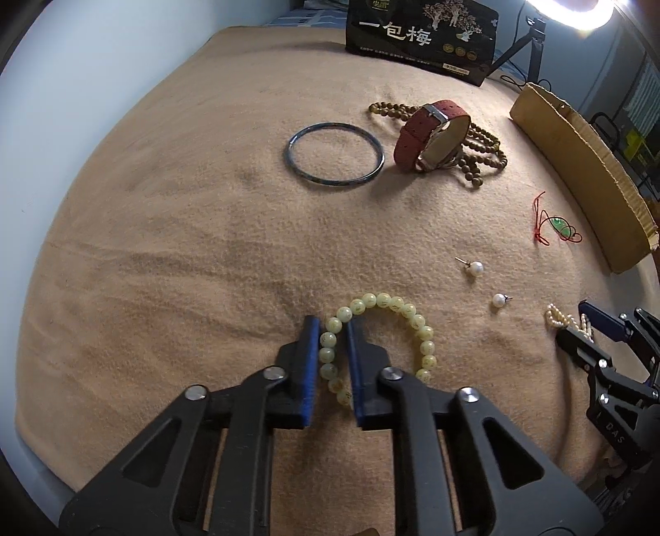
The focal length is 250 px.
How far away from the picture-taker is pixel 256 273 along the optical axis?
0.130 metres

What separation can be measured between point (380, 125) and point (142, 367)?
0.244 m

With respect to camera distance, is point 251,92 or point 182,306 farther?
point 251,92

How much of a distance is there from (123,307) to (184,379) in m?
0.062

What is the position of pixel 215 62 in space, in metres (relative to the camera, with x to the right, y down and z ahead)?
(-0.172, -0.296, 0.265)

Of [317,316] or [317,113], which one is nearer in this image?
[317,316]

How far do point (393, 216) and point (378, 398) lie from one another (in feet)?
0.359

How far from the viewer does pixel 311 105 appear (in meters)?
0.202

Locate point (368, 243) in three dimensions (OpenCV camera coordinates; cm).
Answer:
(2.1, -0.9, 14.2)

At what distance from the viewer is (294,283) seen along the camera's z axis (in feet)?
0.425

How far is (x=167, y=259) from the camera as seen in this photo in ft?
0.425

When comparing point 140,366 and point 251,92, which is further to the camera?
point 251,92

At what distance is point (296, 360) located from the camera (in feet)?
0.289

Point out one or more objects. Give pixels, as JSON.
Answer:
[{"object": "pale bead bracelet", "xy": [381, 341]}]

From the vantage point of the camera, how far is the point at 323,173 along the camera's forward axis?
6.40 inches

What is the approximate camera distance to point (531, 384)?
0.352 ft

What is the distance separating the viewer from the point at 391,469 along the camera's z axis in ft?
0.294

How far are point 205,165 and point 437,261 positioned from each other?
17.1cm
